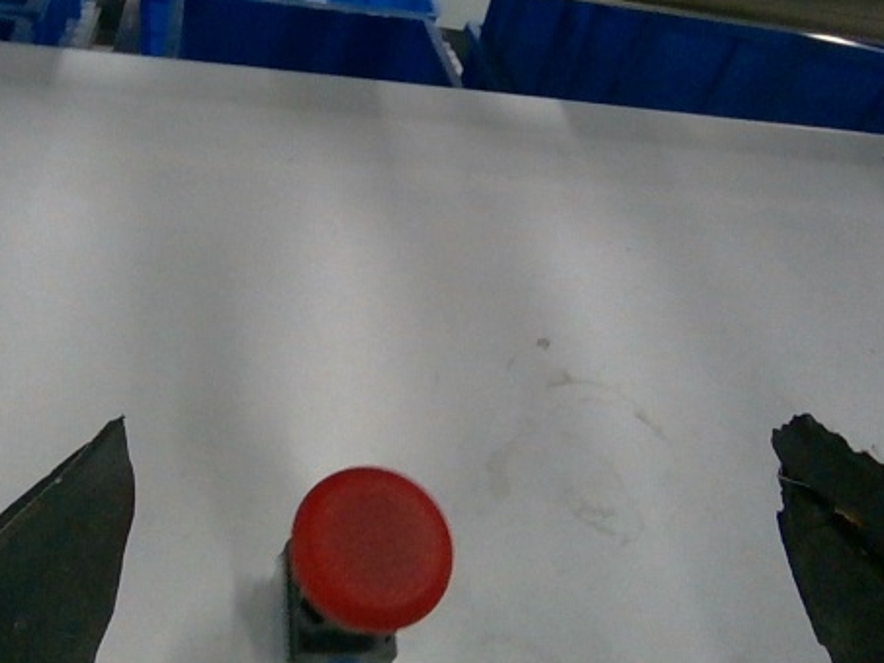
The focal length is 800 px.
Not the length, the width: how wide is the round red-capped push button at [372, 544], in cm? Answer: Probably around 3.7 centimetres.
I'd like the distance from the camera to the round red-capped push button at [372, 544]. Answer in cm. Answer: The camera is 18.1 centimetres from the round red-capped push button at [372, 544].
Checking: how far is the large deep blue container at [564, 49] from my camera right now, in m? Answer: 0.786 metres or so.
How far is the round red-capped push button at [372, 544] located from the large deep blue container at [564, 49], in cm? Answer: It's about 69.9 centimetres.
